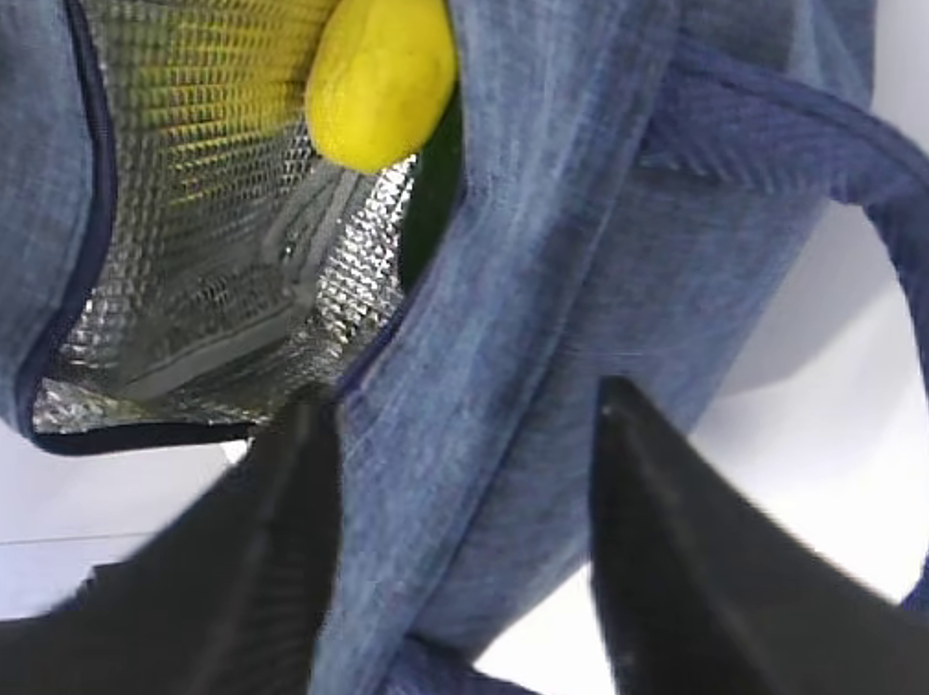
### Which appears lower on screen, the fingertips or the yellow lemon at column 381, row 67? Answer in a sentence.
The fingertips are lower in the photo.

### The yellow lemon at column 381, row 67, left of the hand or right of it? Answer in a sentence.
Aligning the TCP with the yellow lemon at column 381, row 67 requires a shift to the left.

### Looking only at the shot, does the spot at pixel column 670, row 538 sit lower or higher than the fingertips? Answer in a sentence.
In the shot, the spot at pixel column 670, row 538 appears lower than the fingertips.

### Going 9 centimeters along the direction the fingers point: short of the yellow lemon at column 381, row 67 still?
Yes

